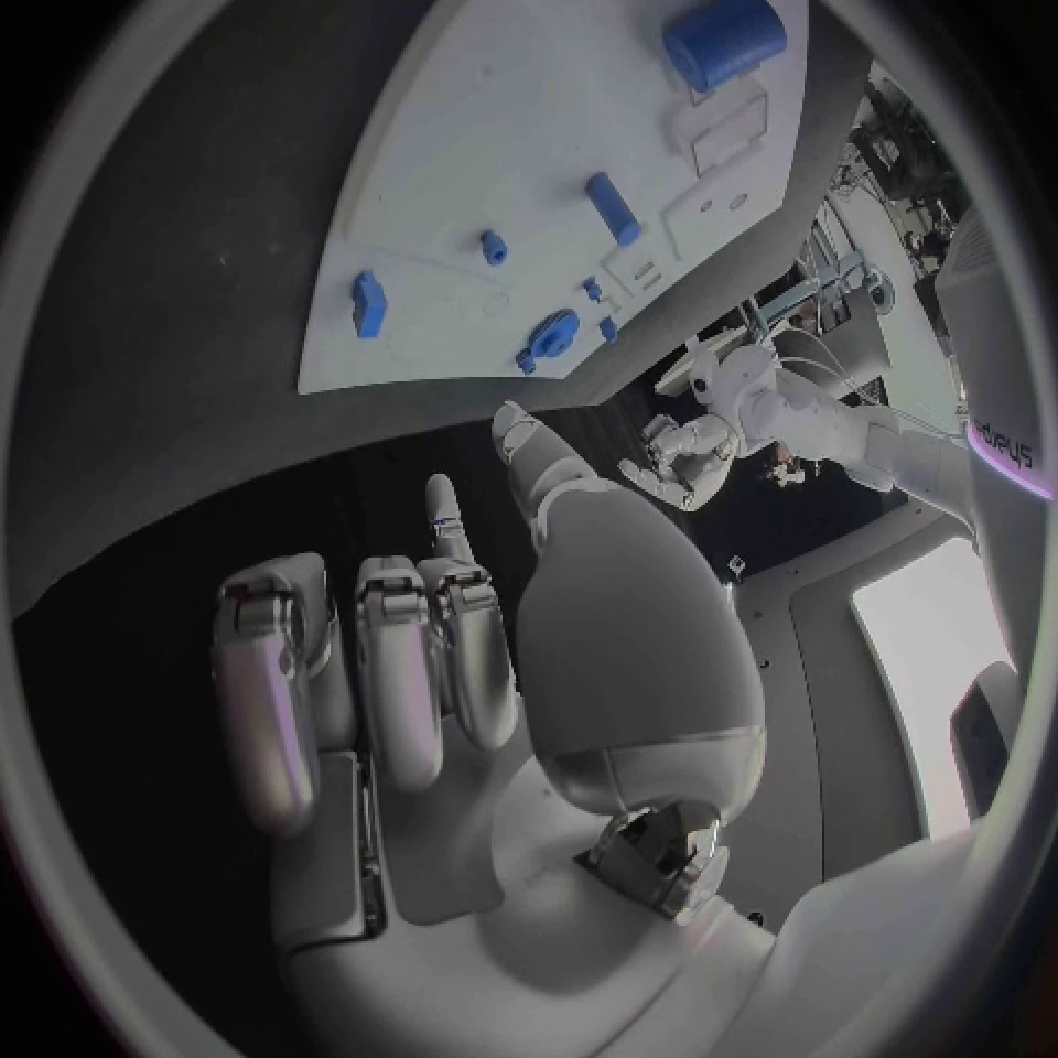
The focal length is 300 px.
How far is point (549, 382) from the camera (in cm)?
46.4
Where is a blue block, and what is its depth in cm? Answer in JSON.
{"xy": [369, 298], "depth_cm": 12.2}
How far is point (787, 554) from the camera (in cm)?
222.6
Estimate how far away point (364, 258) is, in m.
0.119
